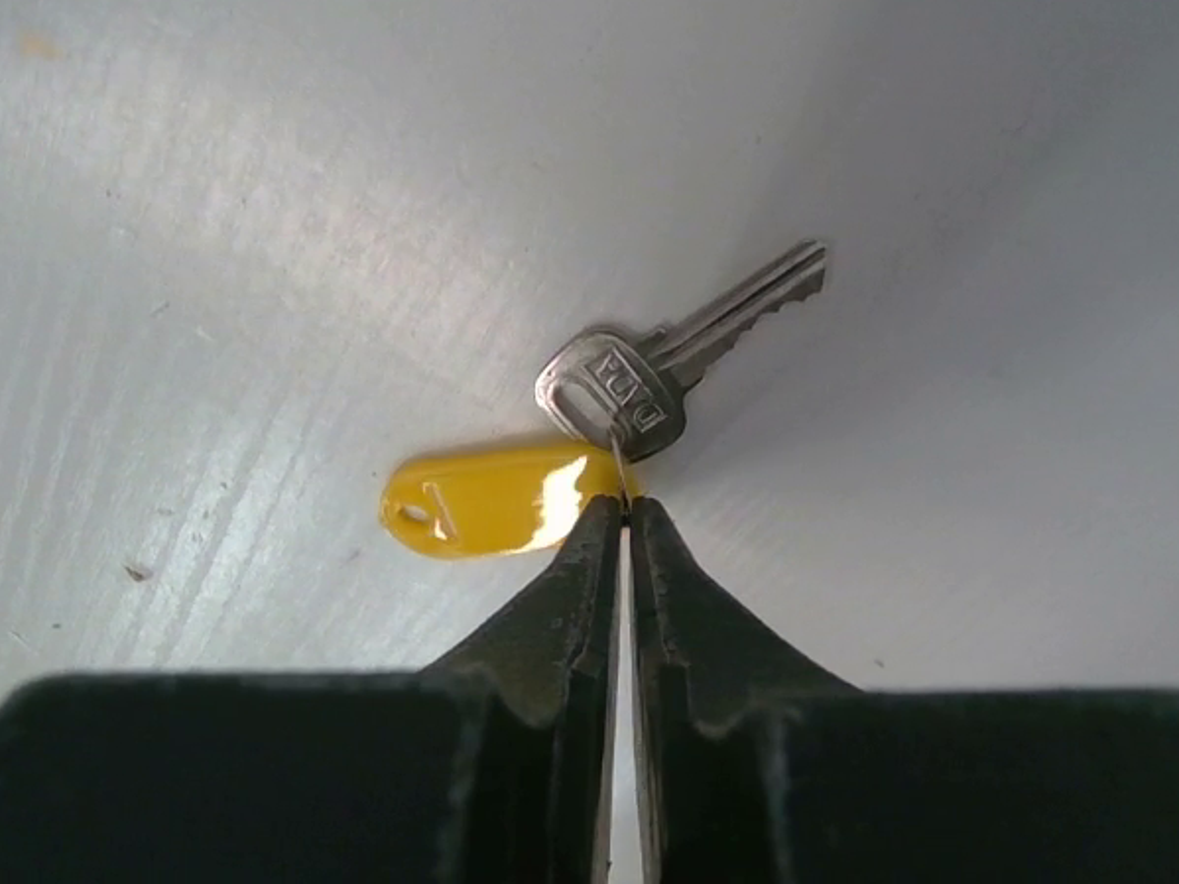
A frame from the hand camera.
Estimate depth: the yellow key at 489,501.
15.5 cm
